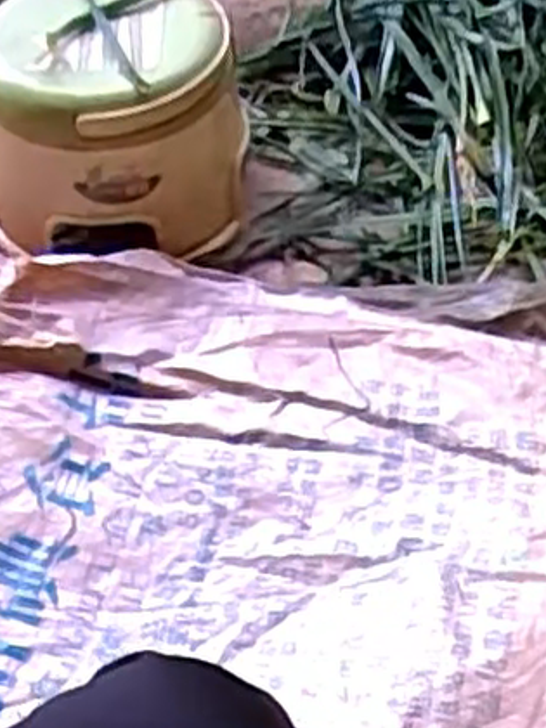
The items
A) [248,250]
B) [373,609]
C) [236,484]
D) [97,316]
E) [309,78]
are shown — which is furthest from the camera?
[309,78]

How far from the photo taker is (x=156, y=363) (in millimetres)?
1030

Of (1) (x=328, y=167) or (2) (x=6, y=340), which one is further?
(1) (x=328, y=167)

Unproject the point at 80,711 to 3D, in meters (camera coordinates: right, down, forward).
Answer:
(-0.074, 0.134, 0.437)

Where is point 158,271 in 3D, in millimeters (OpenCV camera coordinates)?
(-105, -84, 1074)

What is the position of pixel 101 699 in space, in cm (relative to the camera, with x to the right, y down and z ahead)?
(-6.6, 12.9, 43.7)

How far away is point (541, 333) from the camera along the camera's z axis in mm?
1033

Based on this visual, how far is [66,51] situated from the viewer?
1084 millimetres

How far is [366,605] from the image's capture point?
0.845m

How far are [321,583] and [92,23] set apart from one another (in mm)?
583

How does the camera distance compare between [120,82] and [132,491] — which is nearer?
[132,491]

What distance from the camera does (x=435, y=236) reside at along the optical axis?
1.205 m

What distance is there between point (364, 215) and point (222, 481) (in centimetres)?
39.6

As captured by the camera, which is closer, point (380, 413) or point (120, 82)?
point (380, 413)

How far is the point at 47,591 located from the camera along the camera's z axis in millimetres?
894

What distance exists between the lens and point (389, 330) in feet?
3.389

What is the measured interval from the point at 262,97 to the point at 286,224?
221mm

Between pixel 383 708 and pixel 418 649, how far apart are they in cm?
5.1

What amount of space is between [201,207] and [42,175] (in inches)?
6.16

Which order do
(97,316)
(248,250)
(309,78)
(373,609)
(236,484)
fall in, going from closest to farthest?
1. (373,609)
2. (236,484)
3. (97,316)
4. (248,250)
5. (309,78)

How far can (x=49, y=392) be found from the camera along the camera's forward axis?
1020 millimetres

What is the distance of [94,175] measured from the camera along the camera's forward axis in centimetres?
108.1

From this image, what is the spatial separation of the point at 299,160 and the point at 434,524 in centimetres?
55.4
